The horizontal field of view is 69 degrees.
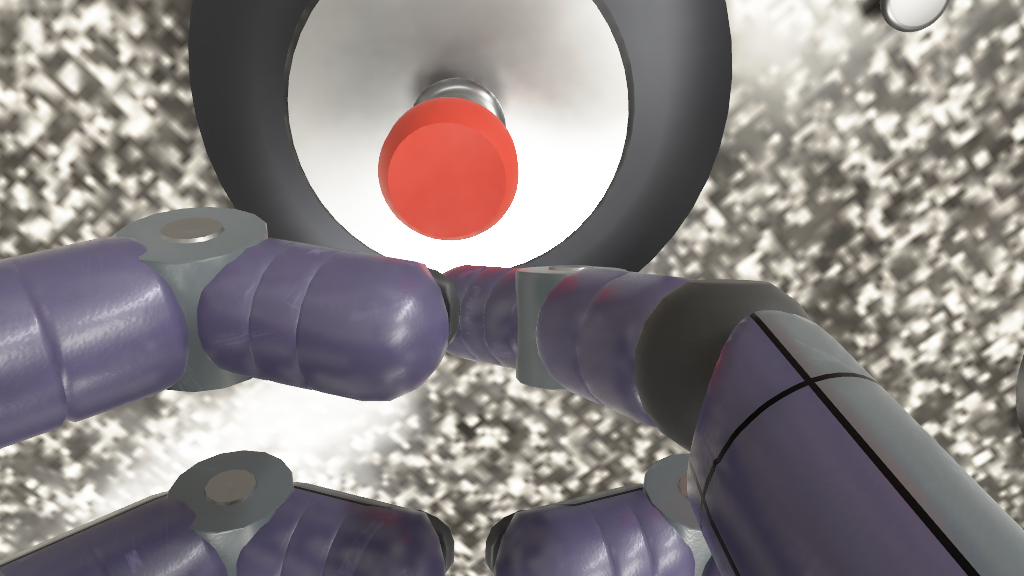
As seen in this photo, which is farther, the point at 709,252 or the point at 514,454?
the point at 514,454

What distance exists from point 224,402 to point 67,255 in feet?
0.848

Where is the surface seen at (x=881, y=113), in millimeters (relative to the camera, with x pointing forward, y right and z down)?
(288, 141, -67)

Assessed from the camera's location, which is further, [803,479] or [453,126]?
[453,126]

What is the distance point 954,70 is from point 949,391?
0.472 ft

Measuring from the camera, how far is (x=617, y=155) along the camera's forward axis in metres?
0.237

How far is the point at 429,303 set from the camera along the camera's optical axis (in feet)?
0.311

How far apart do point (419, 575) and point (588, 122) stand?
0.516ft

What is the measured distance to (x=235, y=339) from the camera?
0.308 ft

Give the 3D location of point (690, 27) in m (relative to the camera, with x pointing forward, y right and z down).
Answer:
(0.251, 0.060, -0.087)

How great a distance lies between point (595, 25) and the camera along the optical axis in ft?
0.725

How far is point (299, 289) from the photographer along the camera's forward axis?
0.092 metres

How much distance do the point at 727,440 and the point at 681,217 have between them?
0.727ft

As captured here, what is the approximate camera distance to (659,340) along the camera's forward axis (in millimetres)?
89

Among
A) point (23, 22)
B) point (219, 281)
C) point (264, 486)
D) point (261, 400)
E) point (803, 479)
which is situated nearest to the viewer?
point (803, 479)

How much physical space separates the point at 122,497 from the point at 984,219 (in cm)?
39.7

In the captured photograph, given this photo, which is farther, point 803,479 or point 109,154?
point 109,154

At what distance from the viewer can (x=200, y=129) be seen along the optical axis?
268 millimetres

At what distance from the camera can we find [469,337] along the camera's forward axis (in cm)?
13.8

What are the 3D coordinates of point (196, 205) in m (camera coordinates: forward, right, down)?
(0.296, -0.124, -0.032)

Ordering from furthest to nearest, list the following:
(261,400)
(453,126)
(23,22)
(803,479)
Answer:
(261,400)
(23,22)
(453,126)
(803,479)

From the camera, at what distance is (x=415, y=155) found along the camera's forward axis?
0.163 metres

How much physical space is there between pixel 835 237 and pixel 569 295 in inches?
9.08
